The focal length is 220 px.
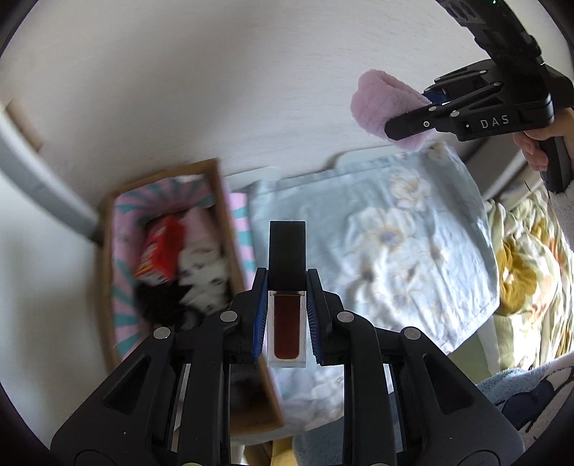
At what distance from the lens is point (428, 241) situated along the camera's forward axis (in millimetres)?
336

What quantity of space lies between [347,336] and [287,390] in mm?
250

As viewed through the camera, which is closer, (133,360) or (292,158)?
(133,360)

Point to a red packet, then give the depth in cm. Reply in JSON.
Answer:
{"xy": [161, 251], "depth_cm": 23.8}

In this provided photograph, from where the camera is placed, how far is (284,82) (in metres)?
0.198

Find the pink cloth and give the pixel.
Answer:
(380, 104)

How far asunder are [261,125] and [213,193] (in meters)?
0.117

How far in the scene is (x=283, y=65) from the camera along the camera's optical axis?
0.587ft

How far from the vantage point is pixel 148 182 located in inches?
9.92

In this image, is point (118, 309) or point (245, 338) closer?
point (245, 338)

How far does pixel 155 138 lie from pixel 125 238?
141 mm

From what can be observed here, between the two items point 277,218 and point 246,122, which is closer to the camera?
point 246,122

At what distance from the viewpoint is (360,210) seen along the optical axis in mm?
357

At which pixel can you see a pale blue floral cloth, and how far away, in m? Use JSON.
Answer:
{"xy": [395, 243], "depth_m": 0.333}

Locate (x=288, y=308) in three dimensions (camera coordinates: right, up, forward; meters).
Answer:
(0.001, -0.041, 0.106)

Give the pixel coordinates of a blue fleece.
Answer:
(530,398)

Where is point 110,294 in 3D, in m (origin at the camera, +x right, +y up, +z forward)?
(-0.210, -0.080, 0.192)

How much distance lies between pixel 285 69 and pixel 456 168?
432 mm

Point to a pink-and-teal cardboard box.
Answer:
[222,229]

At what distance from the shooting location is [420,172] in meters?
0.401

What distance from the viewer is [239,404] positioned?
0.182 metres

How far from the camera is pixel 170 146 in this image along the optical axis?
0.784 ft

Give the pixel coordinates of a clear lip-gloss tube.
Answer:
[286, 322]
